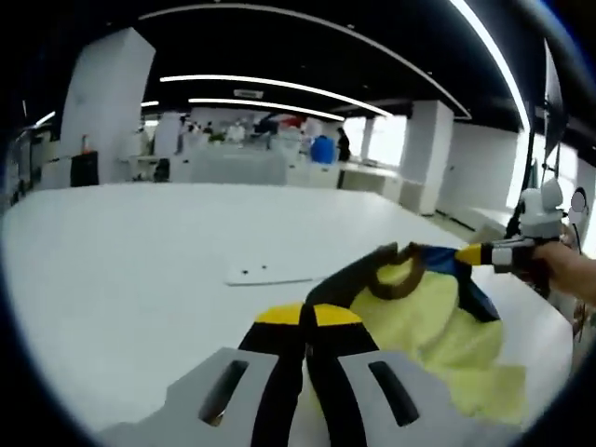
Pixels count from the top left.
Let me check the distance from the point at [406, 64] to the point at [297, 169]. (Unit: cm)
252.3 cm
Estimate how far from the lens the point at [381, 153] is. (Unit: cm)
496.0 cm
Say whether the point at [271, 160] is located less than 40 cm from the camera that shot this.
no
